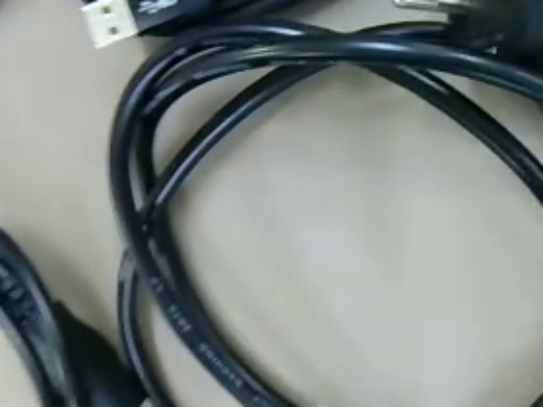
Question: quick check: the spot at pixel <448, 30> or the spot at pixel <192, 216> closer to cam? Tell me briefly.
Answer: The spot at pixel <448, 30>, it seems.

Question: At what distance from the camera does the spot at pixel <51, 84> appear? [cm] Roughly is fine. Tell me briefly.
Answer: Roughly 23 centimetres.

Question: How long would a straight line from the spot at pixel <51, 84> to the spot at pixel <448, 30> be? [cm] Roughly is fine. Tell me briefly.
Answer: Looks like 14 centimetres.

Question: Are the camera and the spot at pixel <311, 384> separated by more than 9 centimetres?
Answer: Yep

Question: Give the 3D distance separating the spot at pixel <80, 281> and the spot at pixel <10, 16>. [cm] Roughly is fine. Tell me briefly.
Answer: roughly 10 centimetres

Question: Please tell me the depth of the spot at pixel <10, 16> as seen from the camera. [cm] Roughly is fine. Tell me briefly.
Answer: 23 centimetres or so.

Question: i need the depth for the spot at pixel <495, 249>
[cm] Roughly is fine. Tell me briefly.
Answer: About 19 centimetres.

